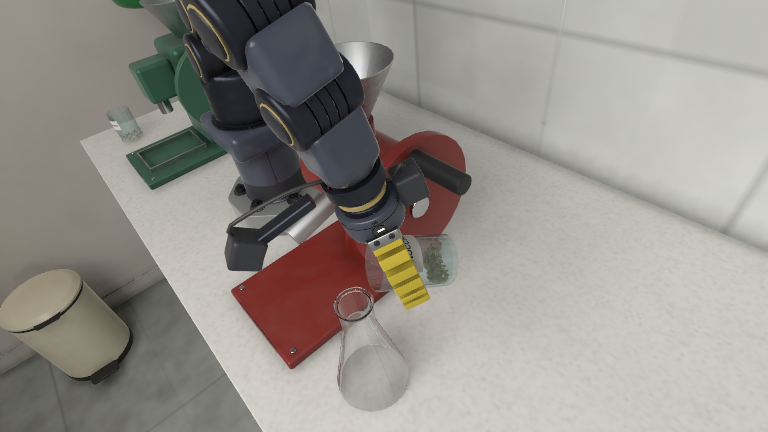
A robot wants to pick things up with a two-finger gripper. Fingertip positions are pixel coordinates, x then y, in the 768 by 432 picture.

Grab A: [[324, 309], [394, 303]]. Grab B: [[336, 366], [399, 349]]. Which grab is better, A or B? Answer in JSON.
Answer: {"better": "A", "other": "misses"}

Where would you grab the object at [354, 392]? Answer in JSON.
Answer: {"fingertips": [[331, 341], [391, 323]]}

